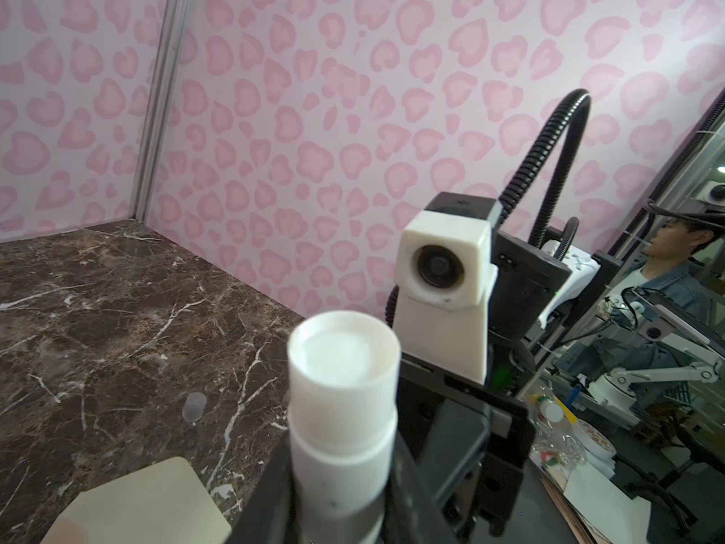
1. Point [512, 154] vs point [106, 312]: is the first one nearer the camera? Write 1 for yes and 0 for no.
0
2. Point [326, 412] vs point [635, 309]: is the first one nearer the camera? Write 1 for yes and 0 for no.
1
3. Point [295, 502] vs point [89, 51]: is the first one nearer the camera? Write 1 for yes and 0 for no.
1
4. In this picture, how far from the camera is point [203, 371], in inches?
~18.1 in.
